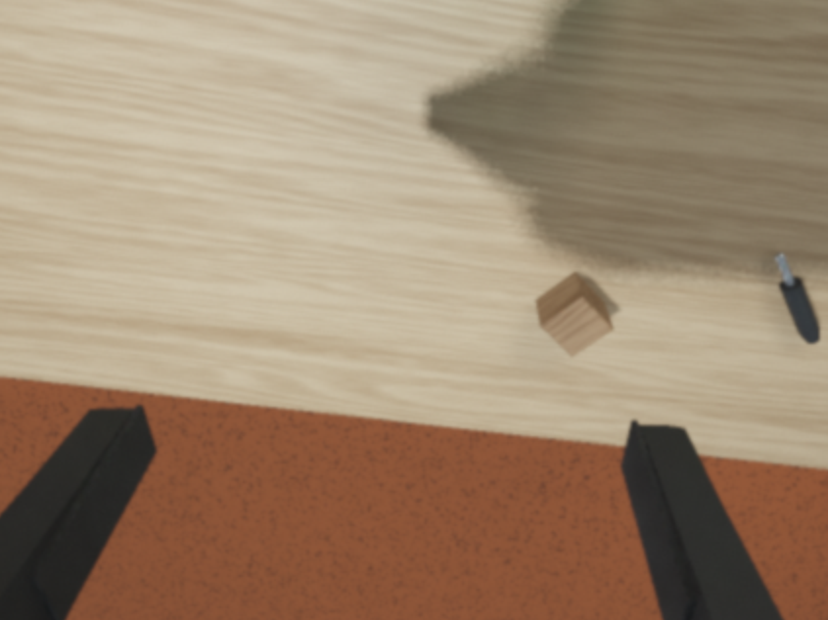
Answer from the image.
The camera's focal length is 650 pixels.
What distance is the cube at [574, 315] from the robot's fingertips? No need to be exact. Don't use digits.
twenty centimetres
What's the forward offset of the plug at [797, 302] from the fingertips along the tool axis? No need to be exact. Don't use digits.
eighteen centimetres
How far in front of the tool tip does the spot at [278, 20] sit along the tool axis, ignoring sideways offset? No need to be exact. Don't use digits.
nineteen centimetres
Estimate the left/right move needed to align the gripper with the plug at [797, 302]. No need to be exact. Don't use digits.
seventeen centimetres right
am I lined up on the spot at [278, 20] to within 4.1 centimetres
nope
